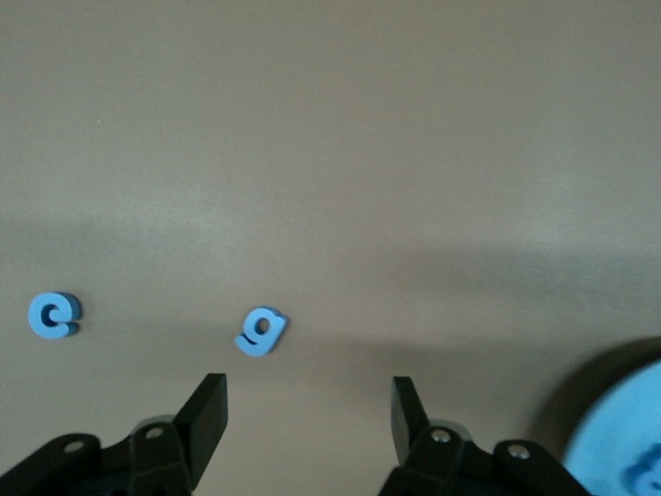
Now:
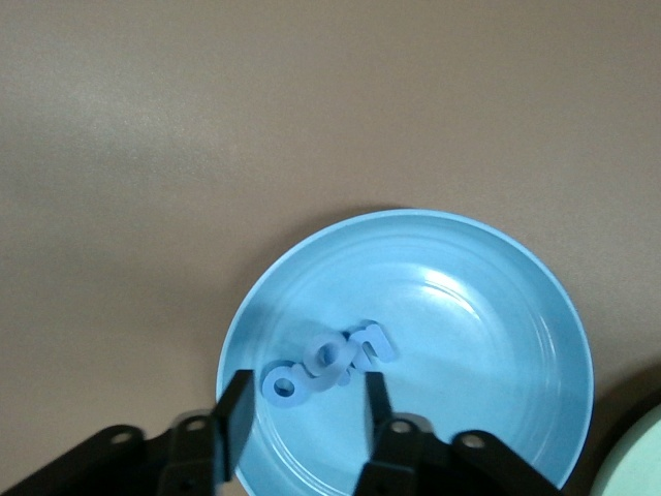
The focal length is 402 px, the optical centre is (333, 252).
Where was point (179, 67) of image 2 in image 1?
[438, 272]
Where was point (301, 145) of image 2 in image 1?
[554, 308]
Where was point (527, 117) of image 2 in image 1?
out of view
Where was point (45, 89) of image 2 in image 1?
[335, 316]
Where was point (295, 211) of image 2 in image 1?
[563, 363]
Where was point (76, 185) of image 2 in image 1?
[375, 386]
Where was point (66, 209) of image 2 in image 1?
[370, 408]
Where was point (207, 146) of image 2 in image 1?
[476, 328]
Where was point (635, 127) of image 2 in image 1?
out of view
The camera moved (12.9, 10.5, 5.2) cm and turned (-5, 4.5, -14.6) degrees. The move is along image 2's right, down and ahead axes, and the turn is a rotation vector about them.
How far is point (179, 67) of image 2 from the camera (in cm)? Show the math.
In image 1: (438, 272)
Lens distortion: small
Without the rotation = (438, 272) rotated by (5, -4.5, 14.6) degrees = (401, 259)
Disparity in x = 401 - 179 = 222 px
Pixels from centre = 401 - 333 = 68 px
Depth = (focal length * move right - pixels from centre * move ahead) / disparity = (402 * 12.9 - 68 * 5.2) / 222 = (5185.8 - 353.6) / 222 = 4832.2 / 222 = 21.8 cm
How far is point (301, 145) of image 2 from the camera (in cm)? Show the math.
In image 1: (554, 308)
Lens distortion: small
Without the rotation = (554, 308) rotated by (5, -4.5, 14.6) degrees = (497, 319)
Disparity in x = 497 - 301 = 196 px
Pixels from centre = 497 - 333 = 164 px
Depth = (focal length * move right - pixels from centre * move ahead) / disparity = (402 * 12.9 - 164 * 5.2) / 196 = (5185.8 - 852.8) / 196 = 4333 / 196 = 22.1 cm
